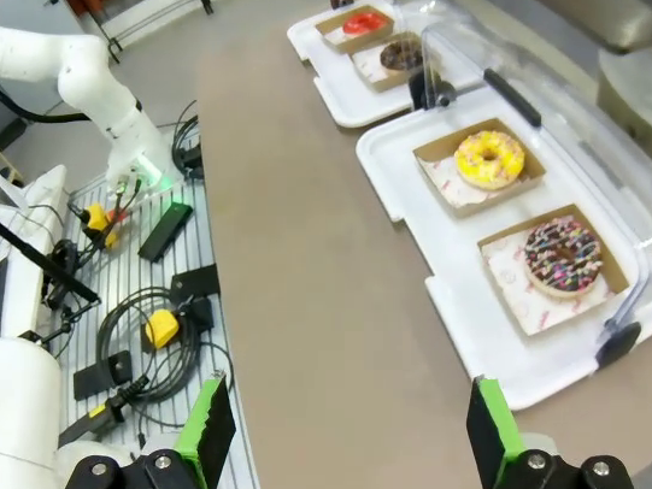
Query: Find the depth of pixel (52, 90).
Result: The camera is 353.3 centimeters from pixel (52, 90).
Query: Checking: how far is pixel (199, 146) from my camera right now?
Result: Estimated at 102.0 centimeters.
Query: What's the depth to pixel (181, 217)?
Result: Looks like 92.4 centimeters.
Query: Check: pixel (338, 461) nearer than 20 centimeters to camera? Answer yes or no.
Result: No
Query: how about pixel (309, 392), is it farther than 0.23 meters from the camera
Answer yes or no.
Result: Yes
